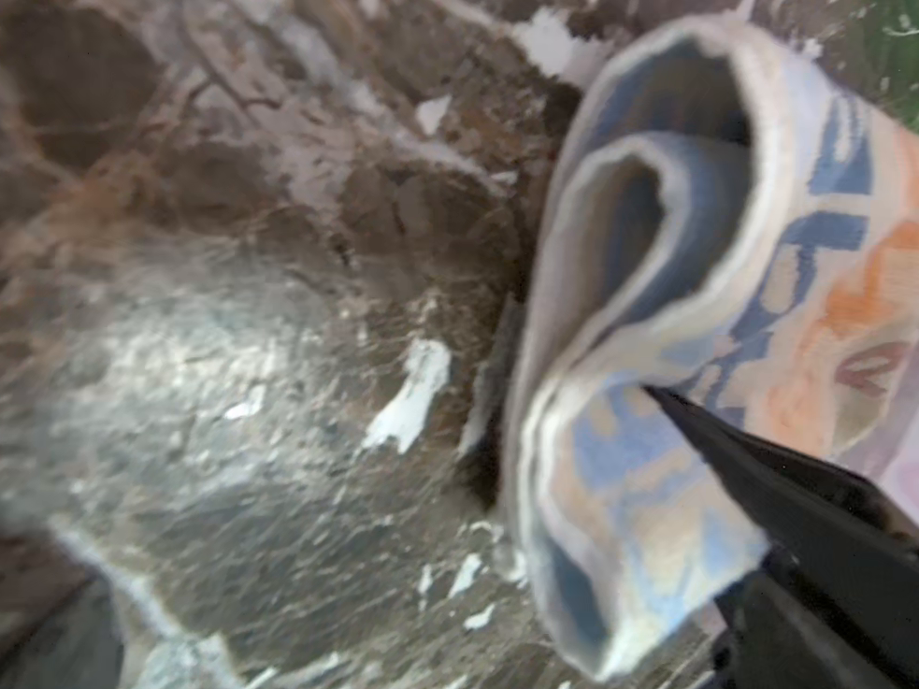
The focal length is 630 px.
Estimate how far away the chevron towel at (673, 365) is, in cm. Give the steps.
Physical span ~ 11.9 cm
Opposite edges: (541, 613), (828, 78)
Span in pixels = sqrt((828 - 541)**2 + (613 - 78)**2) = 607 px
Depth = focal length * physical span / span in pixels = 630 * 11.9 / 607 = 12.4 cm
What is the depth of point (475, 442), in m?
0.144
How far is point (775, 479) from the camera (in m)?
0.147
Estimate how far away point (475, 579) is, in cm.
16.8
